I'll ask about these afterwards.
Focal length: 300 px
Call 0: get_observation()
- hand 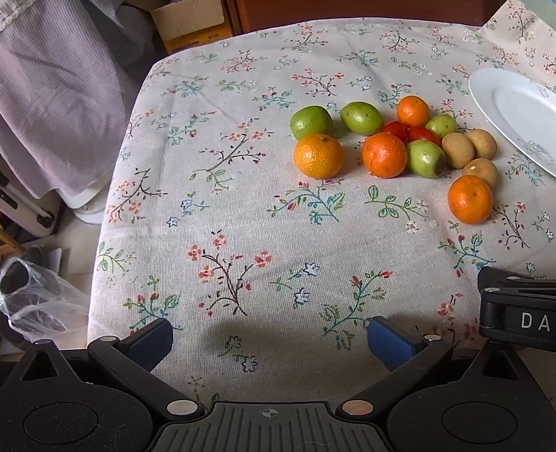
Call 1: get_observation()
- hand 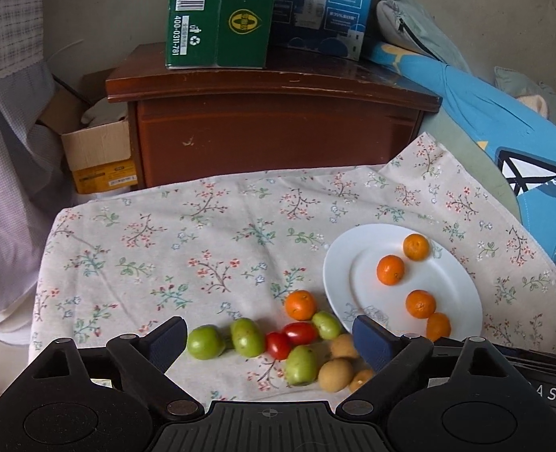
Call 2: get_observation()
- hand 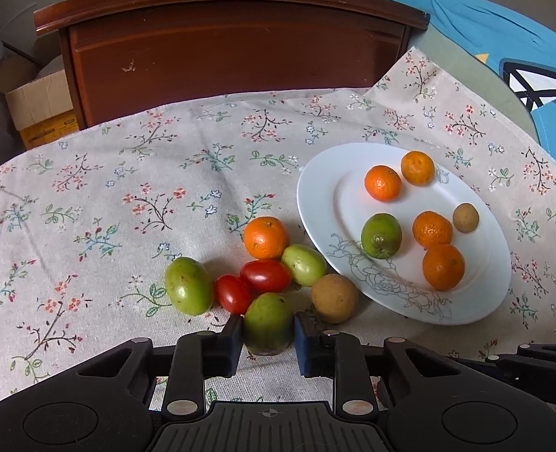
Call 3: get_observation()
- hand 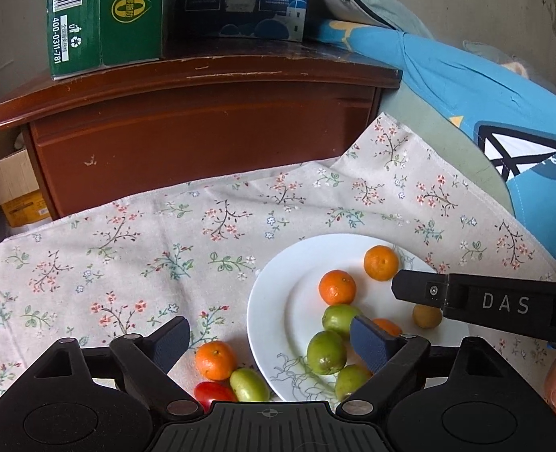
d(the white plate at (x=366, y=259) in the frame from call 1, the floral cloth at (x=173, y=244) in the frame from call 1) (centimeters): 23
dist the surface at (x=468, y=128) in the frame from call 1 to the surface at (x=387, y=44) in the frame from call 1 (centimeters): 31
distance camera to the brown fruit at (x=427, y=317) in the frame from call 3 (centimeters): 23
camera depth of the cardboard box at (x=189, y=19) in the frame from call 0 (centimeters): 42
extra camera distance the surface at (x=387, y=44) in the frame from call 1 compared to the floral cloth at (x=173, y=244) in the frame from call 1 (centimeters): 22
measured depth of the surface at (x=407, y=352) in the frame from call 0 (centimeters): 10
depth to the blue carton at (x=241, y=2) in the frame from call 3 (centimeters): 42
